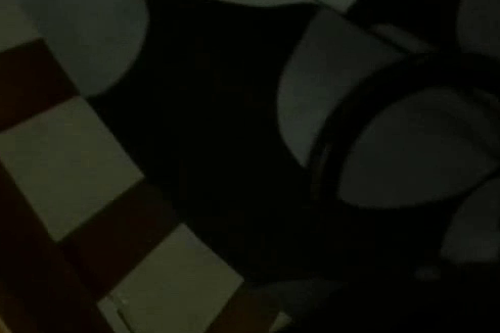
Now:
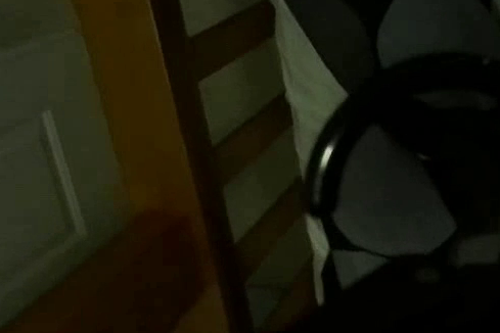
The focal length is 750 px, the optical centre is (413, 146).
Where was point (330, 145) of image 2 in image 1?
moved
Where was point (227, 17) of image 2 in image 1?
[213, 318]
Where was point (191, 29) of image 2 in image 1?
out of view
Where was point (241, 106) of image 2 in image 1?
out of view
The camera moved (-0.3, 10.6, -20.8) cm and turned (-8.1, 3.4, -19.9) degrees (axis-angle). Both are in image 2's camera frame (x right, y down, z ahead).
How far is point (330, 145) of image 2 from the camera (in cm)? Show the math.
In image 1: it moved, so can't triangulate
Depth by eye ≈ 15.8 cm
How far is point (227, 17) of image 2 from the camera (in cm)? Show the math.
In image 1: (213, 318)
Lens distortion: small
Without the rotation = (213, 318) rotated by (8.1, -3.4, 19.9) degrees = (140, 128)
Disparity in y = 128 - 17 = 111 px
Pixels from centre = 128 - 146 = -18 px
Depth = (focal length * move down - pixels from centre * move ahead) / disparity = (750 * 10.6 - (-18) * (-20.8)) / 111 = (7950 - 374.4) / 111 = 7575.6 / 111 = 68.2 cm
